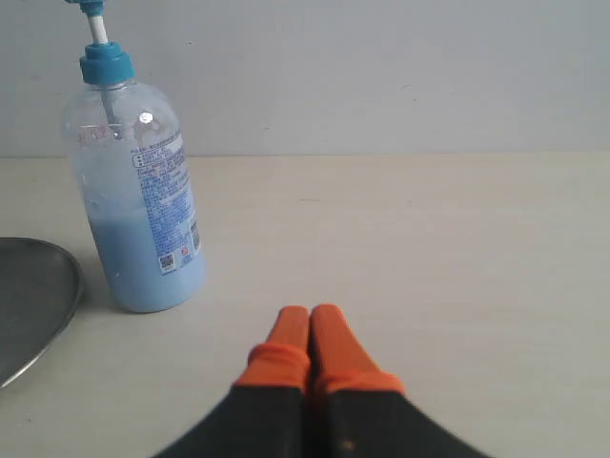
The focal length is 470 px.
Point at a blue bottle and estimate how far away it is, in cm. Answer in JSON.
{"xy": [143, 210], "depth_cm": 36.9}
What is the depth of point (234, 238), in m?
0.516
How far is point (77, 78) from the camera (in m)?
0.665
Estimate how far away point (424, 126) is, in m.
0.658
